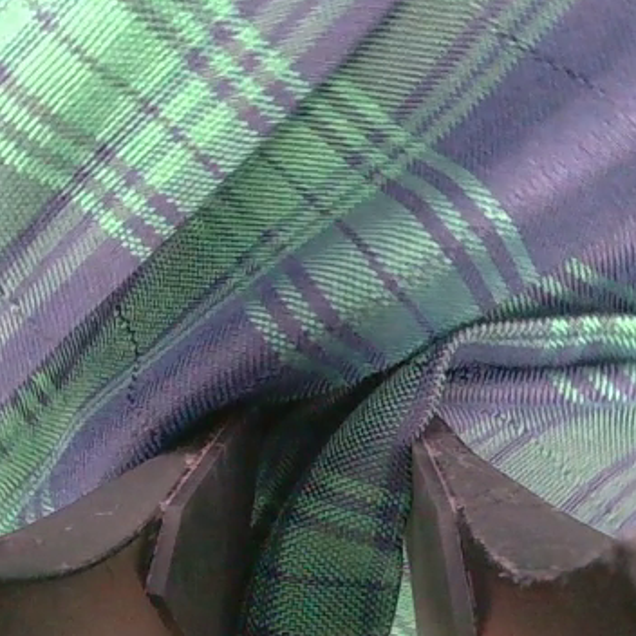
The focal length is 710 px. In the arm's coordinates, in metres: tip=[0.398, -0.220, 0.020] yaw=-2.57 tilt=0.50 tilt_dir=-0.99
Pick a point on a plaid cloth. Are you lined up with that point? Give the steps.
Plaid cloth: at (313, 577)
Going straight down, the gripper lands at: (321, 403)
Offset right in the image ≈ -0.001 m
Offset up in the image ≈ -0.017 m
Image right, in the arm's axes = (cos(yaw), sin(yaw)) = (cos(-2.57), sin(-2.57)) = (-0.841, -0.541)
Image up, in the arm's axes = (-sin(yaw), cos(yaw)) = (0.541, -0.841)
Move = offset right × image right + offset up × image up = -0.001 × (-0.841, -0.541) + (-0.017) × (0.541, -0.841) = (-0.008, 0.015) m
New position = tip + move = (0.398, -0.220) + (-0.008, 0.015) = (0.390, -0.205) m
Distance to move = √((-0.008)² + 0.015²) = 0.017 m
Lined up (within 0.02 m)? 0.017 < 0.02, so yes
